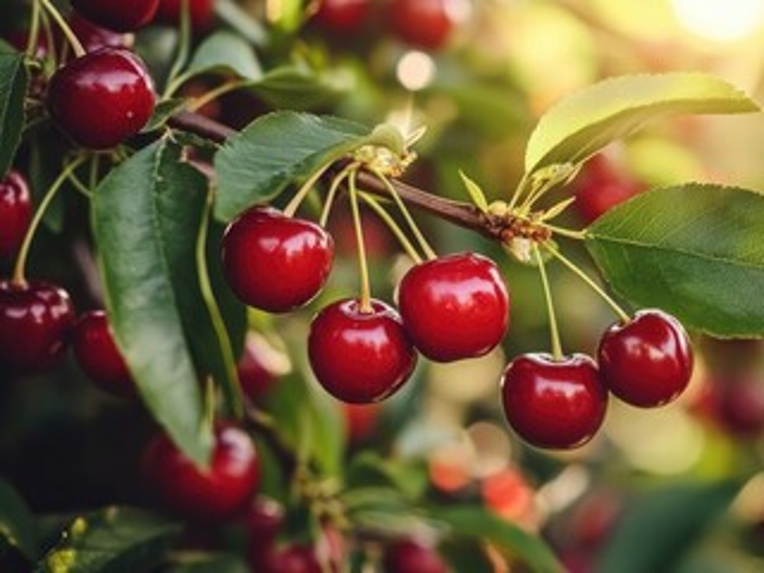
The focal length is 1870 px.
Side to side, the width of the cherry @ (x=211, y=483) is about 2.2 centimetres.
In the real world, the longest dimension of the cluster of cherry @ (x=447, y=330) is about 8.8 centimetres.
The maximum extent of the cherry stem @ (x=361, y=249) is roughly 2.8 centimetres.
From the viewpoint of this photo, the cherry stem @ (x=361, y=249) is 35.6 centimetres away.
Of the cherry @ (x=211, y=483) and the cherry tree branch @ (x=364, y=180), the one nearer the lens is the cherry tree branch.
